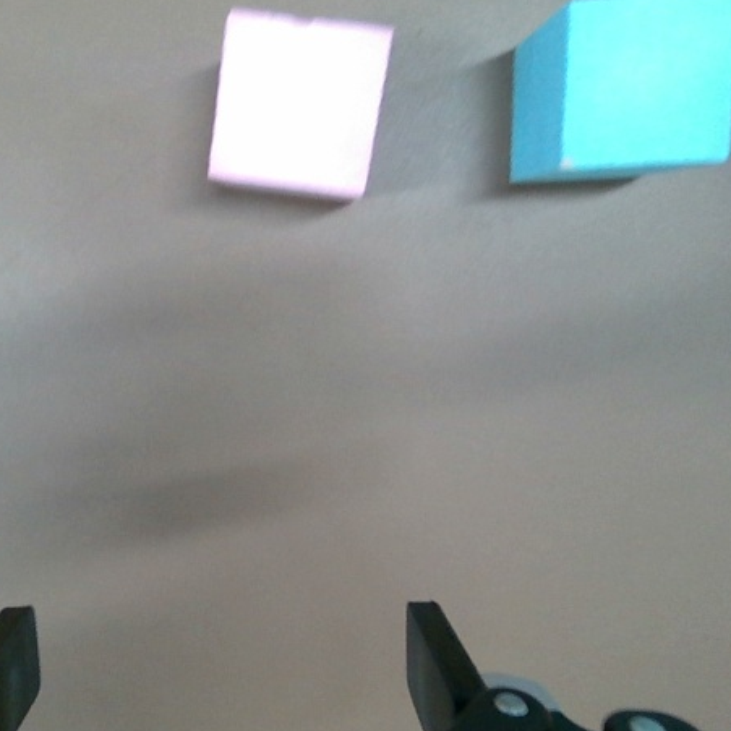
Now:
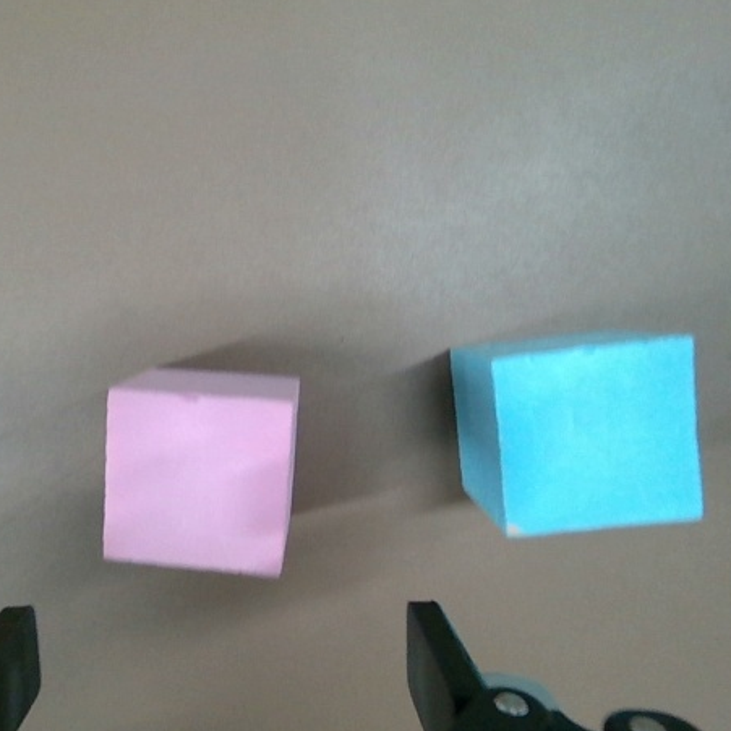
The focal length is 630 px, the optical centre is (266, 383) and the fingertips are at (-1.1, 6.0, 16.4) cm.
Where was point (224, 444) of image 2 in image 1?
[328, 67]
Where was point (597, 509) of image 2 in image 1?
[640, 147]
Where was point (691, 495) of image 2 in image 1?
[722, 140]
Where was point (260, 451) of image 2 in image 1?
[358, 74]
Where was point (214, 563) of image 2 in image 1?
[308, 182]
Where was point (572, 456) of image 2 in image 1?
[626, 95]
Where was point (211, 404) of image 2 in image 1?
[321, 28]
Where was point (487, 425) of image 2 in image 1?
[552, 74]
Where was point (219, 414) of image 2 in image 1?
[327, 37]
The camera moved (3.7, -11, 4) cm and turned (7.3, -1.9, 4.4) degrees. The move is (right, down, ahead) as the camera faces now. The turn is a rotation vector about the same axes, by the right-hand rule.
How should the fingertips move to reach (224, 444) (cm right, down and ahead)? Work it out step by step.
Match in image 1: (328, 67)
Lens distortion: small
Corrected for the turn = (328, 67) rotated by (-7.3, 1.9, -4.4) degrees = (325, 157)
Parallax in y = 157 - 444 = -287 px
Pixels from centre = 157 - 383 = -226 px
Depth = (focal length * move down - pixels from centre * move ahead) / parallax = (630 * (-11) - (-226) * 4) / (-287) = (-6930 - (-904)) / (-287) = -6026 / (-287) = 21.0 cm
Right of the camera = (x - centre x) * depth / focal length = (224 - 266) * 21.0 / 630 = -1.4 cm
Down from the camera = (y - centre y) * depth / focal length = (444 - 383) * 21.0 / 630 = 2.0 cm
Offset = (right, down, depth) - fingertips = (-1.4, 2.0, 21.0) - (-1.1, 6.0, 16.4) = (-0.3, -4.0, 4.6) cm
Between the fingers? no
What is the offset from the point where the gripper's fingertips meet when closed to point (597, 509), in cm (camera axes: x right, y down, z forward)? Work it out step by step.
Match in image 1: (640, 147)
Lens distortion: small
Corrected for the turn = (640, 147) rotated by (-7.3, 1.9, -4.4) degrees = (637, 203)
Parallax in y = 203 - 509 = -306 px
Pixels from centre = 203 - 383 = -180 px
Depth = (focal length * move down - pixels from centre * move ahead) / parallax = (630 * (-11) - (-180) * 4) / (-306) = (-6930 - (-720)) / (-306) = -6210 / (-306) = 20.3 cm
Right of the camera = (x - centre x) * depth / focal length = (597 - 266) * 20.3 / 630 = 10.7 cm
Down from the camera = (y - centre y) * depth / focal length = (509 - 383) * 20.3 / 630 = 4.1 cm
Offset = (right, down, depth) - fingertips = (10.7, 4.1, 20.3) - (-1.1, 6.0, 16.4) = (11.8, -1.9, 3.9) cm
Between the fingers? no
